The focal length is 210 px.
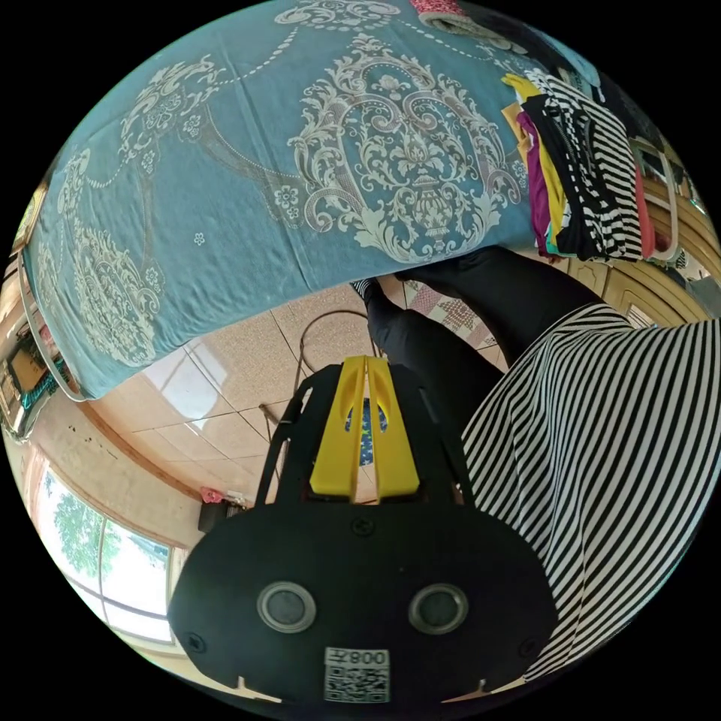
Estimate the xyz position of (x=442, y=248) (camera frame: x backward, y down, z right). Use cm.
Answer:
(-38.1, -24.9, 16.6)

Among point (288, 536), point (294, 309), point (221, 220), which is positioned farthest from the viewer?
point (294, 309)

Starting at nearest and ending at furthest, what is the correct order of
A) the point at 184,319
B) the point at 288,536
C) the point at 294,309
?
the point at 288,536, the point at 184,319, the point at 294,309

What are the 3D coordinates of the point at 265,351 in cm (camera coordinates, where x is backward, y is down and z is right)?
(-130.0, -10.7, -64.8)

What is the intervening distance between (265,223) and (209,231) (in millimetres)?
128

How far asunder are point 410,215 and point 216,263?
42.0cm

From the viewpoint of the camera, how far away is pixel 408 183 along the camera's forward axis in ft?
0.98

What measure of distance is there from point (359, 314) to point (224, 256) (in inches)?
34.49

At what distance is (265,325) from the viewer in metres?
1.19

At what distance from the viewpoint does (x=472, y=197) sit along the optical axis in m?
0.31

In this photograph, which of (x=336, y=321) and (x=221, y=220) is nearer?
(x=221, y=220)

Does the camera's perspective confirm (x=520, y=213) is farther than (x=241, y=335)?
No

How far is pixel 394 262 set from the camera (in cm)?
40.5

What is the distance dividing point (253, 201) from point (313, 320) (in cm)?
90.4

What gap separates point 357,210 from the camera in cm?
33.0

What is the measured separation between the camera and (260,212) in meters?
0.32

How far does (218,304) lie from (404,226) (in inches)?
17.44

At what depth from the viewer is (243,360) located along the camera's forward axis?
132.4cm

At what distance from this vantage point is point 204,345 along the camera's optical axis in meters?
1.22

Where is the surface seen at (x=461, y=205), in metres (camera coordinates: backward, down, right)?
(-0.323, -0.328, 0.199)

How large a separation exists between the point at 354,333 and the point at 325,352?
9.09 inches

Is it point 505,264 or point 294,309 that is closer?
point 505,264

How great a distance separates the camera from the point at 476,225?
0.35 m
